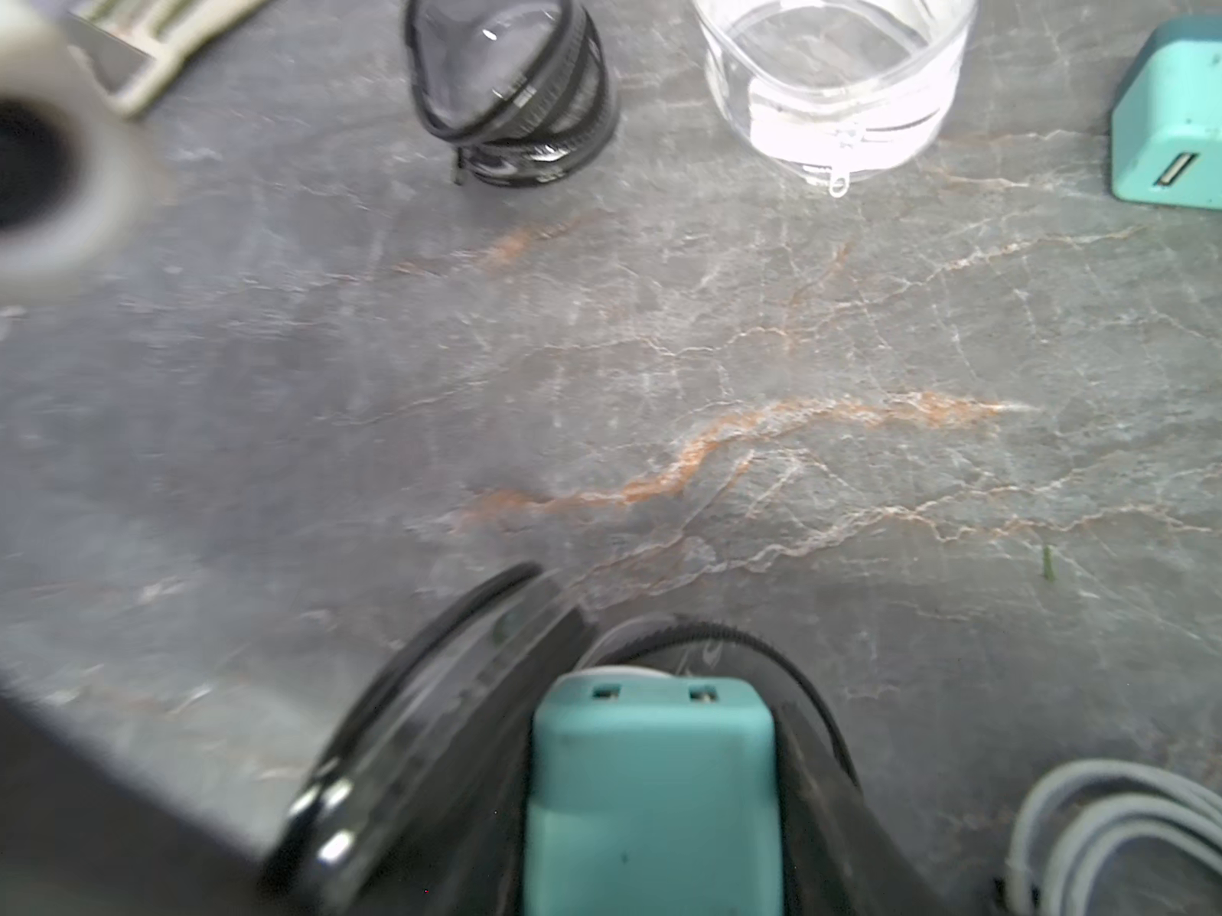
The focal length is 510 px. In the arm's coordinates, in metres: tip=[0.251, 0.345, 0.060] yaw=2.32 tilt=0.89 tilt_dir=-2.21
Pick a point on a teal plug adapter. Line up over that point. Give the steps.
Teal plug adapter: pixel (651, 794)
Spot straight below the gripper: (649, 740)
Gap right in the image ≈ 0.004 m
Gap up in the image ≈ -0.005 m
Image right, in the arm's axes = (cos(yaw), sin(yaw)) = (cos(2.32), sin(2.32)) = (-0.681, 0.732)
Image up, in the arm's axes = (-sin(yaw), cos(yaw)) = (-0.732, -0.681)
Move = gap right × image right + gap up × image up = 0.004 × (-0.681, 0.732) + (-0.005) × (-0.732, -0.681) = (0.001, 0.006) m
Goal = tip + move = (0.251, 0.345) + (0.001, 0.006) = (0.252, 0.351) m
Length of the move = √(0.001² + 0.006²) = 0.006 m
Already lined up (within 0.02 m)? 0.006 < 0.02, so yes
